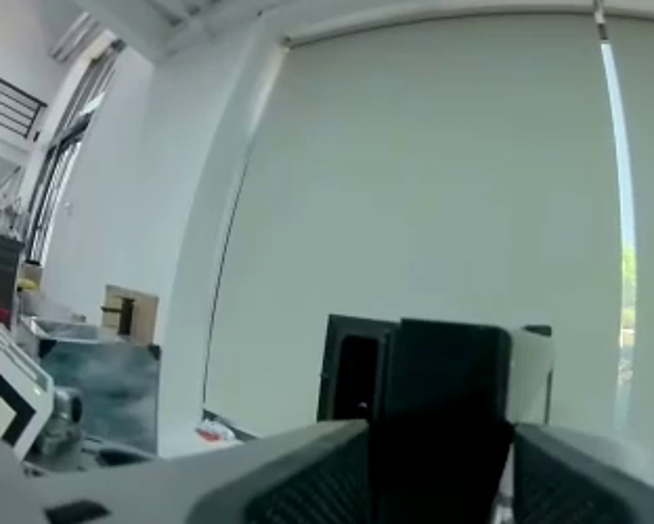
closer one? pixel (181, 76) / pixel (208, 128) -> pixel (208, 128)
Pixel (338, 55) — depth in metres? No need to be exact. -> roughly 1.6 m
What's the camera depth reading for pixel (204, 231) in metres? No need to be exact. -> roughly 1.6 m
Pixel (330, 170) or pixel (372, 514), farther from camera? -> pixel (330, 170)
